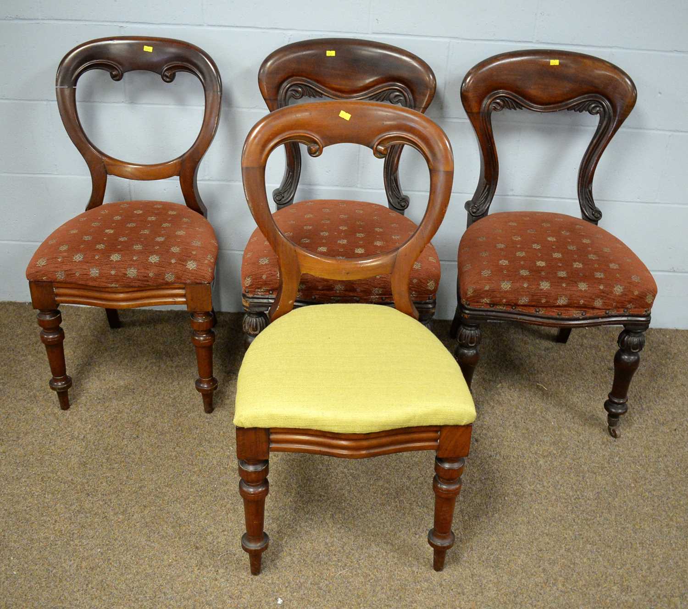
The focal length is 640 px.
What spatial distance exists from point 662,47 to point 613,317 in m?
0.90

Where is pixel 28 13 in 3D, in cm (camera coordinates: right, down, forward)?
(-93, -86, 189)

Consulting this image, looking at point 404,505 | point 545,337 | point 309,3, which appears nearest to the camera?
point 404,505

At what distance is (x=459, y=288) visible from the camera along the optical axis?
65.2 inches

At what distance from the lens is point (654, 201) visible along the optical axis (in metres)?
2.14

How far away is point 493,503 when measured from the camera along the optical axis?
1.57 m

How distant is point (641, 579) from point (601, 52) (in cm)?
144

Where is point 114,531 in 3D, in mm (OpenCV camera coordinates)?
(-516, 512, 1450)

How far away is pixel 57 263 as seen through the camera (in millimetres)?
1593

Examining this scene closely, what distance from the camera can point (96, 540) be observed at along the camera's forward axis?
143 cm

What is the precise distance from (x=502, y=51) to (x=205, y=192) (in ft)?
3.39

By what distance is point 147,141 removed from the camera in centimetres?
205

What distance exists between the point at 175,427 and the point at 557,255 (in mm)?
1116

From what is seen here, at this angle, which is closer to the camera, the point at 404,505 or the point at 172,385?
the point at 404,505

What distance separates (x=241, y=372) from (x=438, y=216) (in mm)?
520

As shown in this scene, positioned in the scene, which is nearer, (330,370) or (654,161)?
(330,370)

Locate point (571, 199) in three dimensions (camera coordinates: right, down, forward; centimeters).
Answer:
(75, -35, 212)

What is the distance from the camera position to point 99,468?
1.62 m

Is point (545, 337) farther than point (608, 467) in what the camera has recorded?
Yes

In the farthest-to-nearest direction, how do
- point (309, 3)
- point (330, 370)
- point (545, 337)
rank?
1. point (545, 337)
2. point (309, 3)
3. point (330, 370)

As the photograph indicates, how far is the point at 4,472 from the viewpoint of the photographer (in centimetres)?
160

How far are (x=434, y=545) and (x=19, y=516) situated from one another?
0.94 meters

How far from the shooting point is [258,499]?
4.16 ft
